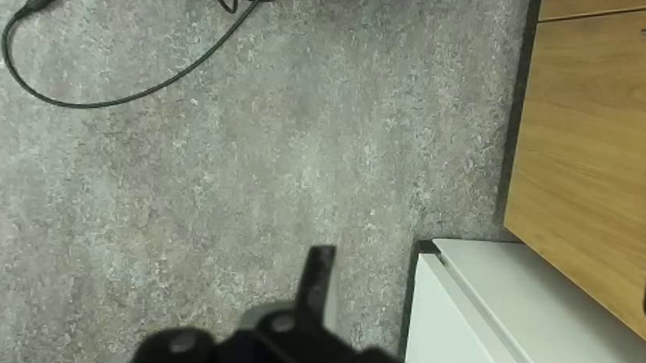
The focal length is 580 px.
Along the camera's viewing axis, the spot at (640, 279) is 3 ft out.
Along the camera's viewing axis, the spot at (111, 106) is 4 ft out.
Along the camera's viewing axis, the spot at (3, 122) is 4 ft out.
